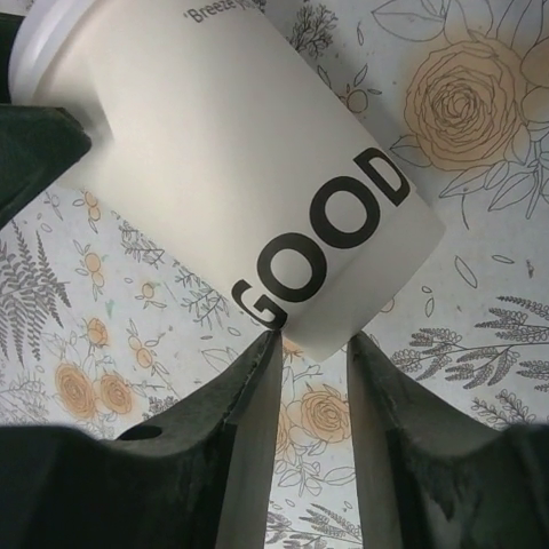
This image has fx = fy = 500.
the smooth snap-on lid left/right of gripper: Left.
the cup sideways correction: 2.0 centimetres to the left.
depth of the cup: 12.9 centimetres.
